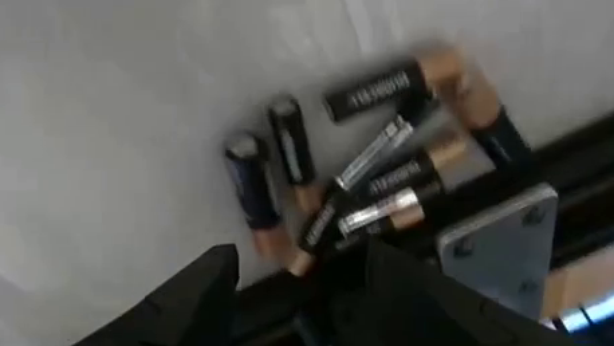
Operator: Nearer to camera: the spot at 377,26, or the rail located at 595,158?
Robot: the spot at 377,26
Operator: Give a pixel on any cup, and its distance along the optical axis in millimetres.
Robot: I don't see the cup anywhere in the frame.
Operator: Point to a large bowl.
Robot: I can't answer that: there isn't a large bowl in the photo.
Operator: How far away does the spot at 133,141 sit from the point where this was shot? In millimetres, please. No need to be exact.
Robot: approximately 133 mm
